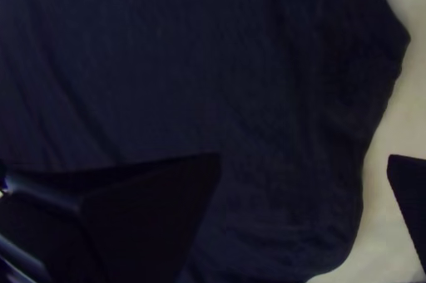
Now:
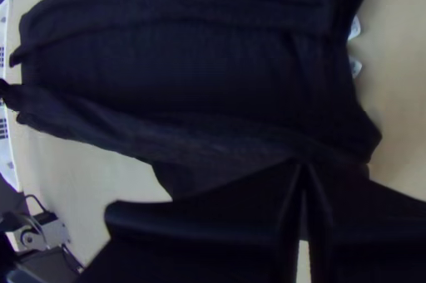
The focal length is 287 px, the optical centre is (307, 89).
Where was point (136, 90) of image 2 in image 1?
[74, 10]
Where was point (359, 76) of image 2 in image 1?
out of view
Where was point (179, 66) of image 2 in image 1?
out of view
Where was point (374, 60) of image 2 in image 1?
out of view
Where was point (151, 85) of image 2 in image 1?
out of view
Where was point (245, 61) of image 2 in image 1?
out of view
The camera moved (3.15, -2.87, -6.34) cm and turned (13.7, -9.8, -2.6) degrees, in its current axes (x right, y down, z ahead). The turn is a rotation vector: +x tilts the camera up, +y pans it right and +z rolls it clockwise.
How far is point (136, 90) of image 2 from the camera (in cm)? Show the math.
Match in image 1: (74, 10)
Lens distortion: too large to triangulate
Depth by eye ≈ 27.8 cm
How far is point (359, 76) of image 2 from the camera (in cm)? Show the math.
Match in image 1: out of view, so can't triangulate
Depth by eye ≈ 21.9 cm
